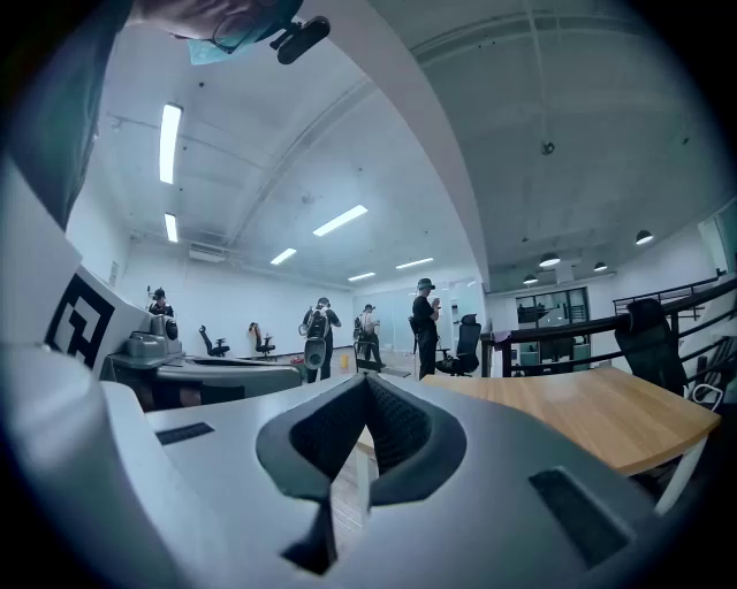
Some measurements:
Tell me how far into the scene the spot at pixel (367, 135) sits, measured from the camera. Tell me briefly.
The estimated depth of the spot at pixel (367, 135) from the camera is 1.95 m.
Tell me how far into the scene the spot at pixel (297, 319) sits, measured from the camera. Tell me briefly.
The estimated depth of the spot at pixel (297, 319) from the camera is 5.82 m.
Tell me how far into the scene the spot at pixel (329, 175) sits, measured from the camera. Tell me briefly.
The estimated depth of the spot at pixel (329, 175) from the camera is 2.64 m.
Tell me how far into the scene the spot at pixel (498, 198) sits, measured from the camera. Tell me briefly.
The estimated depth of the spot at pixel (498, 198) from the camera is 2.56 m.
